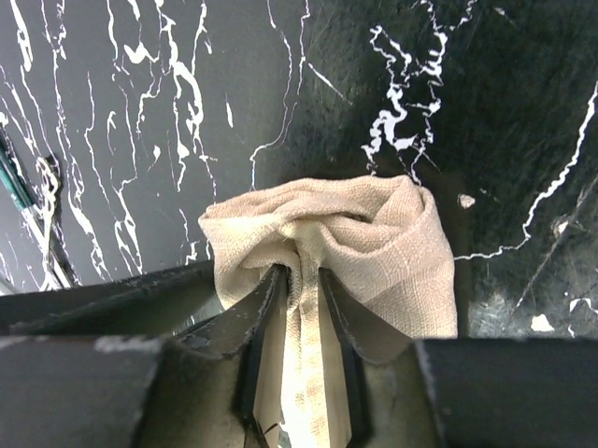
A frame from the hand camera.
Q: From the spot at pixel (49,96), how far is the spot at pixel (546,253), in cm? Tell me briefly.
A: I get 28.2 centimeters.
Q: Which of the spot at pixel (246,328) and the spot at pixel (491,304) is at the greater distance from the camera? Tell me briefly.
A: The spot at pixel (491,304), I'd say.
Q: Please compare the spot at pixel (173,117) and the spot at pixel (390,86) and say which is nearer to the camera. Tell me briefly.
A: the spot at pixel (390,86)
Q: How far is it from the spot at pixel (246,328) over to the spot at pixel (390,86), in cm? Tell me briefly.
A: Straight line: 8.8 centimeters.
